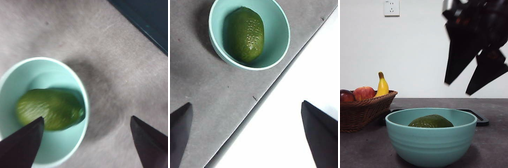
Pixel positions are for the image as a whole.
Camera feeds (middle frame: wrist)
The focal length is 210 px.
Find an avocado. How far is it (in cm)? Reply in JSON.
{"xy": [245, 34], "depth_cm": 28.3}
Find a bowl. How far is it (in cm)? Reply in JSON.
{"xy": [275, 19], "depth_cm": 32.4}
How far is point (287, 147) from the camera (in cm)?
31.9
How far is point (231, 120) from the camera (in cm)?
29.6
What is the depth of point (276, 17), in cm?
32.2
